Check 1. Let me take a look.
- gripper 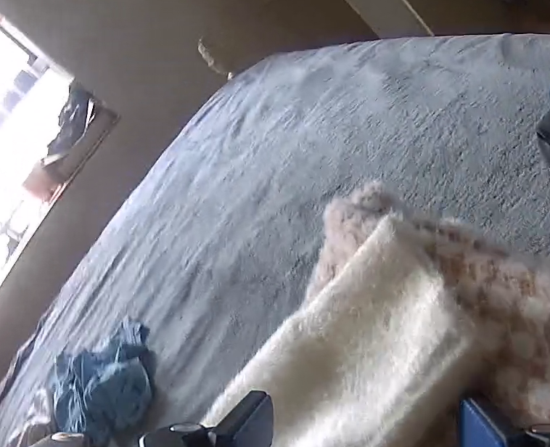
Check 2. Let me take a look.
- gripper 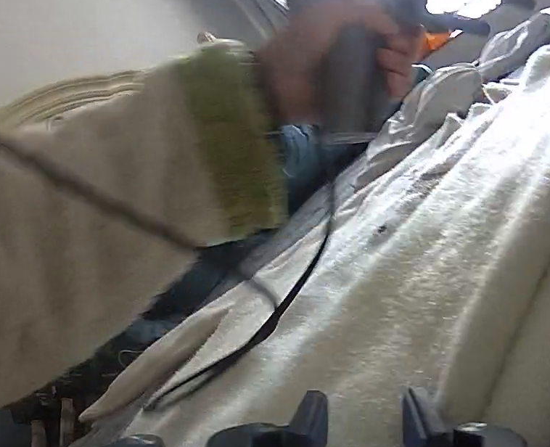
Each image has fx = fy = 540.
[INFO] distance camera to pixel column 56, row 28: 1.88 metres
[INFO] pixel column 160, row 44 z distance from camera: 2.20 metres
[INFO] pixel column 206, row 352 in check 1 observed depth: 0.48 metres
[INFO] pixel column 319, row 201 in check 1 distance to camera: 0.49 metres
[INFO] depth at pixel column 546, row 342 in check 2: 0.13 metres
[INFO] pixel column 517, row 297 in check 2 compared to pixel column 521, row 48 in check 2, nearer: pixel column 517, row 297 in check 2
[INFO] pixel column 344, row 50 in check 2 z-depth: 0.30 metres
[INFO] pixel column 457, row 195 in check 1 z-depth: 0.35 metres
